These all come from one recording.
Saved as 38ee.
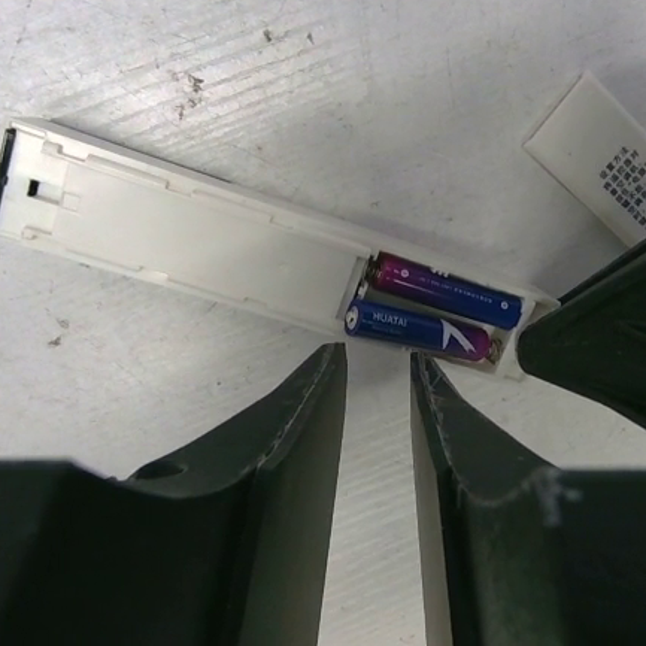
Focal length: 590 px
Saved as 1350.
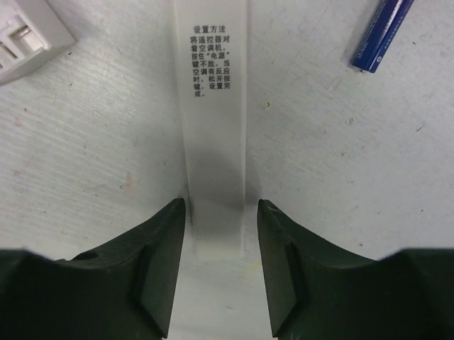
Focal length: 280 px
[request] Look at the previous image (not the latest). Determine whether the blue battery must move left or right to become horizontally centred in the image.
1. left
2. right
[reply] 1
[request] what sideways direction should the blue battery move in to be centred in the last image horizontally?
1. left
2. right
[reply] 1
